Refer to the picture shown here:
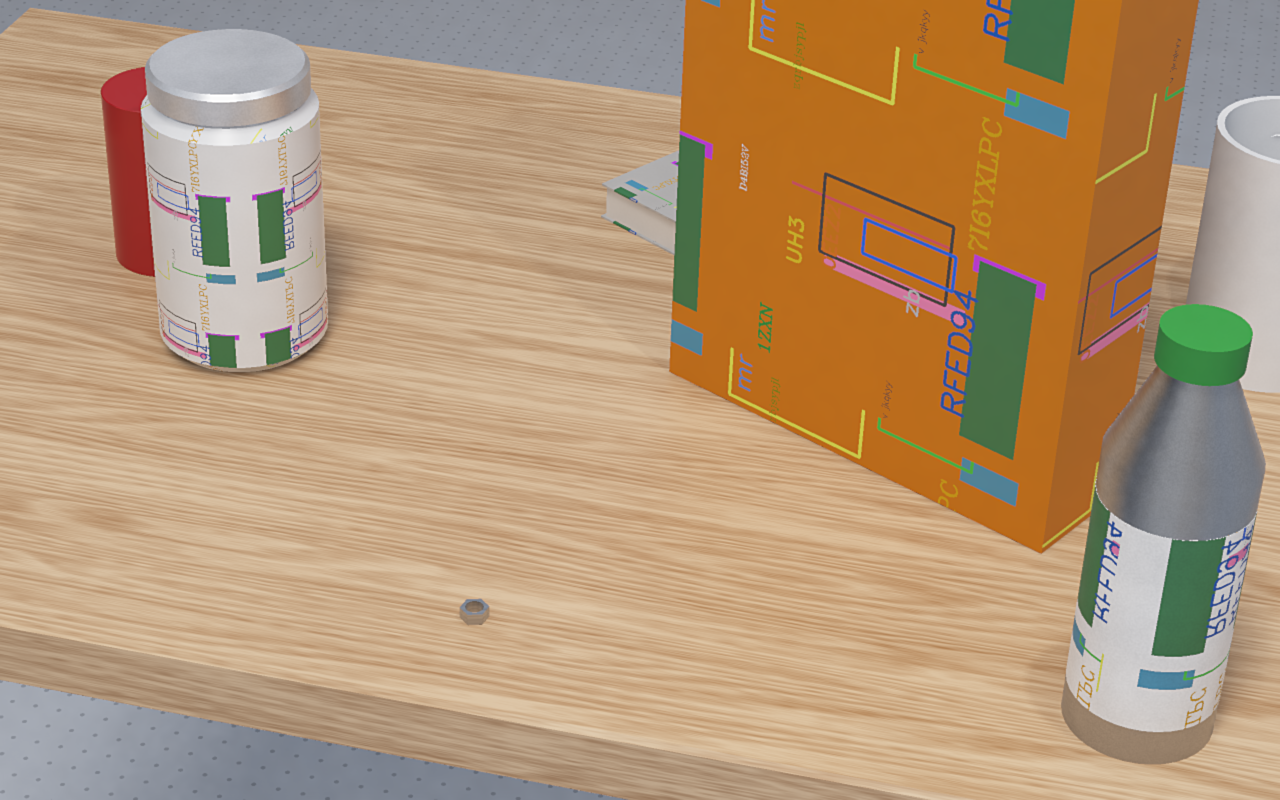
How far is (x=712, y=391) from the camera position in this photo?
1.07m

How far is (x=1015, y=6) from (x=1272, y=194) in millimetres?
208

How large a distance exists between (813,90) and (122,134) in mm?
326

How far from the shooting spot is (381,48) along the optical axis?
350.9 centimetres

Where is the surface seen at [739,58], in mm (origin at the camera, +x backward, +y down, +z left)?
(-987, -134, -39)

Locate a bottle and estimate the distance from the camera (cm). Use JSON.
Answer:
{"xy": [1167, 547], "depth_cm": 83.2}

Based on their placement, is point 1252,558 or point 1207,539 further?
point 1252,558

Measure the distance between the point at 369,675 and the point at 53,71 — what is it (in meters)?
0.54

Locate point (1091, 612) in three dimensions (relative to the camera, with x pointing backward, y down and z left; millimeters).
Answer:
(-866, 73, -156)

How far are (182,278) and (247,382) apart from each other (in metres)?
0.05

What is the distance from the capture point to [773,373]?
3.428ft

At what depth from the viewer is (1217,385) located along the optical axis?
0.81 metres

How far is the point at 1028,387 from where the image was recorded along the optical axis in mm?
954

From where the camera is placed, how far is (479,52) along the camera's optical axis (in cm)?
350.7

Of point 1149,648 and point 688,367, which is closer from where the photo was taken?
point 1149,648

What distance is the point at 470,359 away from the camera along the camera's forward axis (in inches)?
43.02

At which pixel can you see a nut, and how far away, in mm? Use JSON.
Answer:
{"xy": [474, 611], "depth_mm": 943}

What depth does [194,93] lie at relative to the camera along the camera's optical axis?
39.63 inches

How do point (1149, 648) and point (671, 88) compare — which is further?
point (671, 88)
